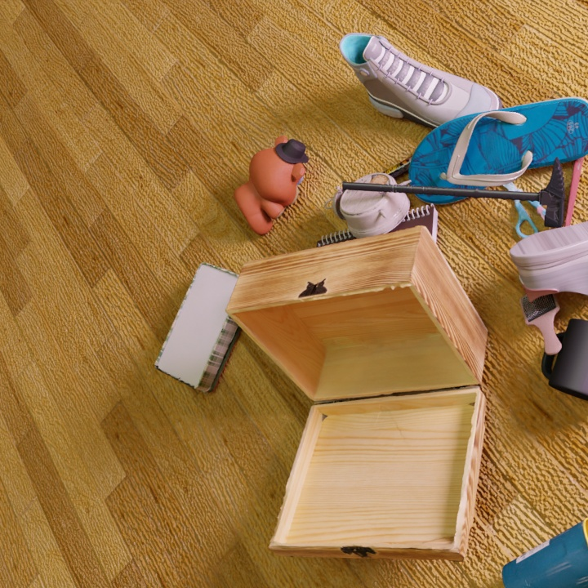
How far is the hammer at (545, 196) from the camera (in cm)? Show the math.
Edges: (342, 189), (561, 166)
Actual span across the view ~ 31.0 cm
Span in the image = sqrt((561 - 342)**2 + (189 - 166)**2) = 220 px
Focal length ~ 750 px
Depth = focal length * actual span / span in the image = 750 * 31.0 / 220 = 105.7 cm
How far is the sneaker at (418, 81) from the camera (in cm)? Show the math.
Edges: (345, 35), (497, 109)
Actual span across the view ~ 25.5 cm
Span in the image = sqrt((497 - 345)**2 + (109 - 35)**2) = 169 px
Depth = focal length * actual span / span in the image = 750 * 25.5 / 169 = 113.2 cm
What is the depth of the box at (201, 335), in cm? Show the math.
Edges: (230, 271), (181, 382)
Actual span across the view ~ 20.5 cm
Span in the image = sqrt((230 - 181)**2 + (382 - 271)**2) = 121 px
Depth = focal length * actual span / span in the image = 750 * 20.5 / 121 = 127.1 cm
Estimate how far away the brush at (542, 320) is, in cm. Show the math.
Edges: (547, 294), (551, 355)
Actual span across the view ~ 8.0 cm
Span in the image = sqrt((551 - 547)**2 + (355 - 294)**2) = 61 px
Depth = focal length * actual span / span in the image = 750 * 8.0 / 61 = 98.4 cm
